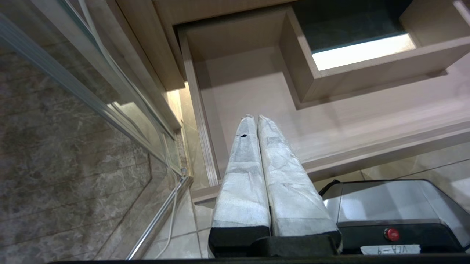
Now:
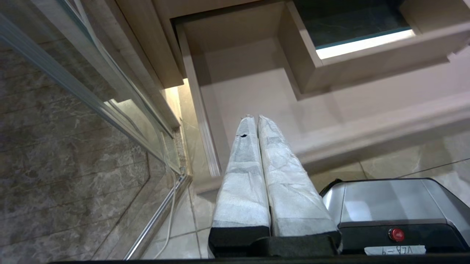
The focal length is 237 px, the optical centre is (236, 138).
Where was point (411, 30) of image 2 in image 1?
[408, 36]
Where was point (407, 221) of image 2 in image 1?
[402, 221]
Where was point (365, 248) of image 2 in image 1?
[362, 247]
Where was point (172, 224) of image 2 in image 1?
[173, 224]
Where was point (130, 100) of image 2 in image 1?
[132, 103]
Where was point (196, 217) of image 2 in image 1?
[197, 217]
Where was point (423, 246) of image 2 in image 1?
[417, 245]
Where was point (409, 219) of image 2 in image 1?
[404, 218]
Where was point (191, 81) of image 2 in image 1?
[192, 86]
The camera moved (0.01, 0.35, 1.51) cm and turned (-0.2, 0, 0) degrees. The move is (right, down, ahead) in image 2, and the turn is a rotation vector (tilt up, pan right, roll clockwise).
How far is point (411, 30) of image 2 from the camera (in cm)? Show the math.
In image 1: (408, 36)
Lens distortion: small
Without the rotation = (408, 36) rotated by (0.2, 0, 0) degrees = (408, 35)
Shift in y = 35 - 30 = 5 px, too small to triangulate
Estimated depth ≈ 67.9 cm
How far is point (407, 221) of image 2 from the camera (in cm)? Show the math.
In image 1: (402, 221)
Lens distortion: small
Without the rotation = (402, 221) rotated by (0.2, 0, 0) degrees = (402, 220)
Shift in x = 402 - 407 = -5 px, too small to triangulate
Estimated depth ≈ 50.2 cm
